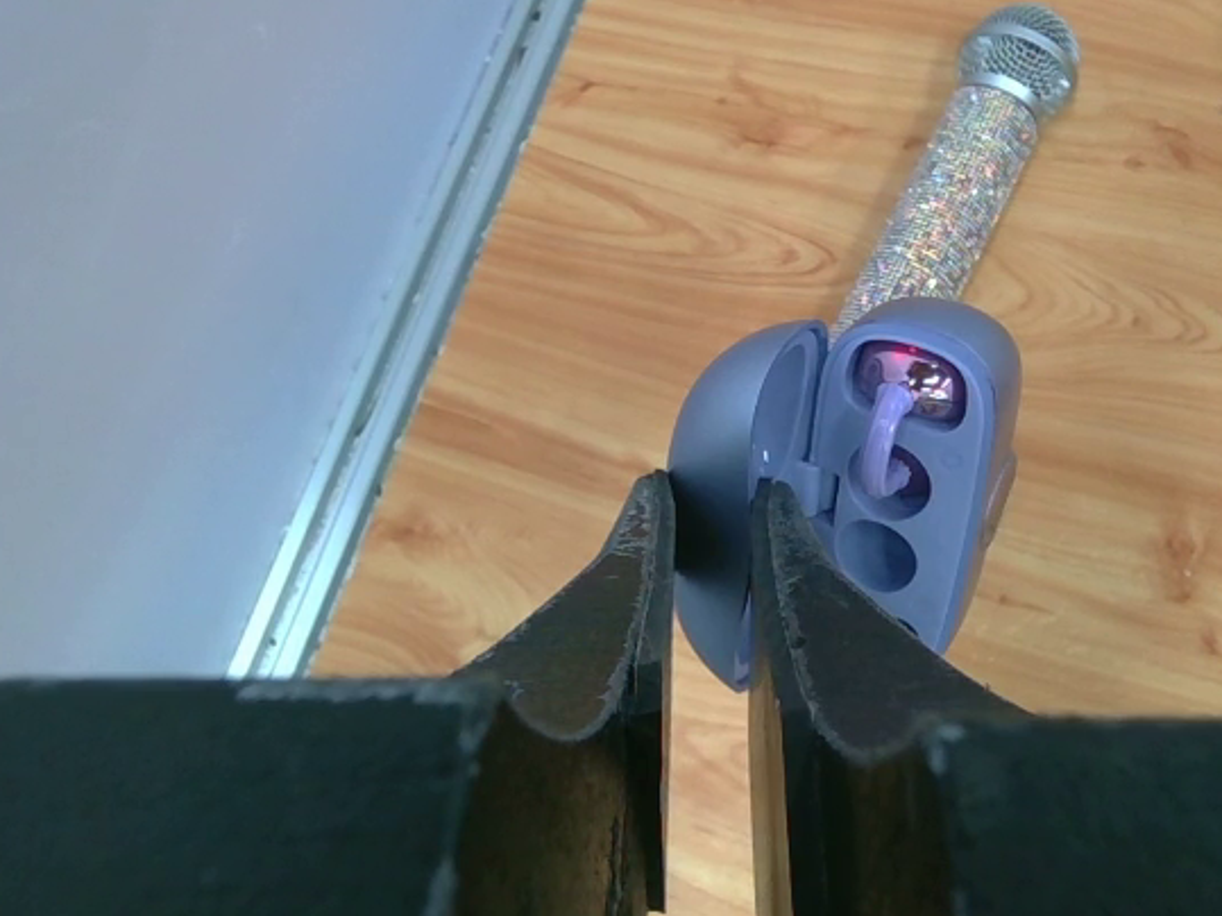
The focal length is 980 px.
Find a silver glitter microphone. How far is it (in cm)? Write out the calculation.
Location: (1019, 51)
Endpoints: (921, 163), (1005, 202)
Span in the image = √((1005 − 921)² + (202 − 163)²) = 93 px
Actual span ≈ 3.8 cm
Distance = focal length × actual span / span in the image = 980 × 3.8 / 93 = 40.0 cm
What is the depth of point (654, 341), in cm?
43.2
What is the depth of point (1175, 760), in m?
0.033
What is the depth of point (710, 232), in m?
0.444
